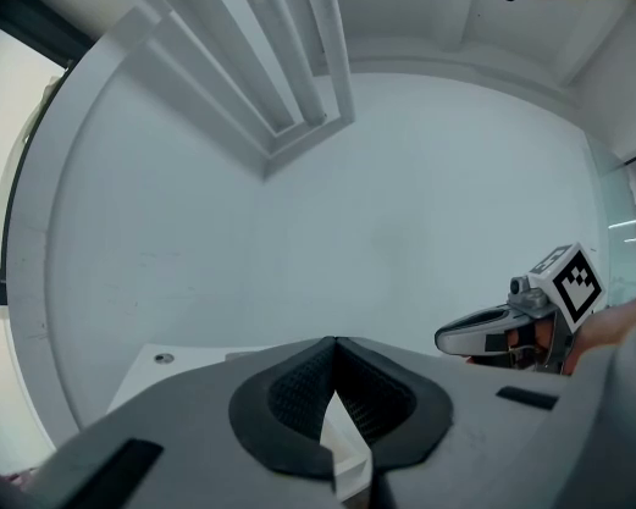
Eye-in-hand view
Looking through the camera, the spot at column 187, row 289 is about 69.1 centimeters away.
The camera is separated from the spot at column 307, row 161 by 102.4 centimeters.
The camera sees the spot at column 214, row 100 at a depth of 62.3 centimeters.
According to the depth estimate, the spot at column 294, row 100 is 90.6 centimeters from the camera.
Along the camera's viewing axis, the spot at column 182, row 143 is 55.8 centimeters out.
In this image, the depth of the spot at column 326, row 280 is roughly 93.0 centimeters.
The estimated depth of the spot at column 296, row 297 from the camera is 97.2 centimeters.
